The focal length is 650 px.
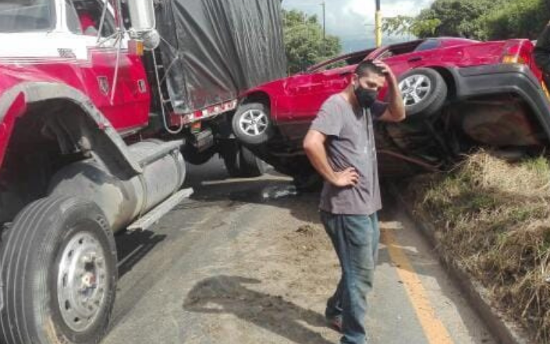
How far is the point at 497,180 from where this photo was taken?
6.08 metres

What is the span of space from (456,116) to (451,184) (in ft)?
2.25

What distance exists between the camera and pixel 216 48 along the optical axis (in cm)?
842

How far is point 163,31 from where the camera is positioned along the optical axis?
23.8 feet

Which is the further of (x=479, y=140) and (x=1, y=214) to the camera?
(x=479, y=140)

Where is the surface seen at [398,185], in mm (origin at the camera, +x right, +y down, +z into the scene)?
(1521, 163, 8062)

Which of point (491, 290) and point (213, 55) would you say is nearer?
point (491, 290)

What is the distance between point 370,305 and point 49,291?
2208 millimetres

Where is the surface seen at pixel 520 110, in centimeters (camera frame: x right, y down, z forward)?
(223, -56, 591)

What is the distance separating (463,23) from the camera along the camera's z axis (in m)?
48.2

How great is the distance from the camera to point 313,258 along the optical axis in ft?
18.7

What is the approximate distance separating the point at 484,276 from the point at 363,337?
1.29 meters

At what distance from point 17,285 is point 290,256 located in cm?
285

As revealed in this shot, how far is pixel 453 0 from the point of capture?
51.5 m

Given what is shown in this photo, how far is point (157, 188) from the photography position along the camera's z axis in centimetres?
546

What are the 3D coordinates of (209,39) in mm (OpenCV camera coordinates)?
(-827, -1674, 8210)

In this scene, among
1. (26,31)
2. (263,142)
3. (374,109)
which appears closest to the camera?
(374,109)

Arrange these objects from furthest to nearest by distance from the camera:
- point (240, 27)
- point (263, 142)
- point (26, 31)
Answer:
1. point (240, 27)
2. point (263, 142)
3. point (26, 31)

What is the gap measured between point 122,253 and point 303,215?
2.15 m

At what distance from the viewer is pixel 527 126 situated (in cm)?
612

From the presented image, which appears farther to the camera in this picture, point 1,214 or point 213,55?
point 213,55

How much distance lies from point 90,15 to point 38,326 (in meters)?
3.24

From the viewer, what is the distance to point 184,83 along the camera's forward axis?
7.21 m
